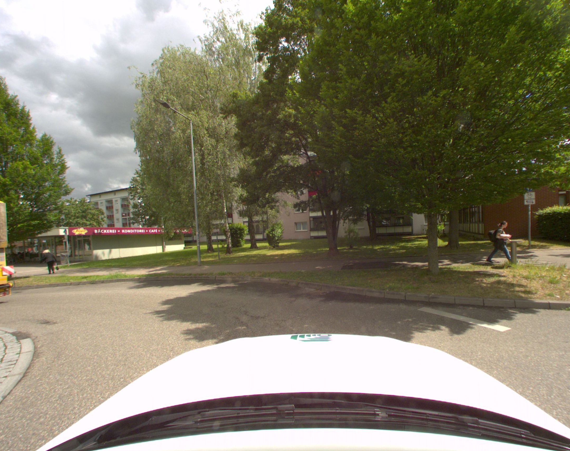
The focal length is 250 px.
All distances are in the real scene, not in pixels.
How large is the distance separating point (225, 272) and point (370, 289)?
7.01 m

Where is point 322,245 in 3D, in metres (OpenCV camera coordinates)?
(3.60, 1.87, 23.73)

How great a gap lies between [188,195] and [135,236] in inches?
728

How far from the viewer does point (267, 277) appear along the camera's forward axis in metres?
9.58

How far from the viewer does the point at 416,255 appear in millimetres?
11308

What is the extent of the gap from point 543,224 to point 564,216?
201 centimetres

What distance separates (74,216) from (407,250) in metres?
73.8

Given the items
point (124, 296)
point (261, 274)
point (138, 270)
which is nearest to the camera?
point (124, 296)

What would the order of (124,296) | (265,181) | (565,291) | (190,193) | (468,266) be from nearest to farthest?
(565,291), (468,266), (124,296), (265,181), (190,193)

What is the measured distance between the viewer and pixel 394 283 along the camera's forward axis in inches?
252

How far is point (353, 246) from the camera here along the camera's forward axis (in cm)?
1959

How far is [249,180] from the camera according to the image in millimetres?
12965

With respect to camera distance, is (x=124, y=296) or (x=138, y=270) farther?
(x=138, y=270)

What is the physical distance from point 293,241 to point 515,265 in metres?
27.3

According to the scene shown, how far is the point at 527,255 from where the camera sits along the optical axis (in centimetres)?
903

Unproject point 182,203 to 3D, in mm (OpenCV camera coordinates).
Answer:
(-6519, -1379, 17257)

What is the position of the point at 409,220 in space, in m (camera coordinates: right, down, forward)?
(16.23, -0.61, 31.74)

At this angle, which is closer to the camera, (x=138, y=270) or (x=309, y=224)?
(x=138, y=270)

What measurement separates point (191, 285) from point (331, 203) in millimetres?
7090

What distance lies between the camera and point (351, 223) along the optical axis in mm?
29041

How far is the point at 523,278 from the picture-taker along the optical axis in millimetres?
5921

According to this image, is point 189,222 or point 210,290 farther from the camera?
point 189,222

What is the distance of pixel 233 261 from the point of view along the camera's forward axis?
52.2ft
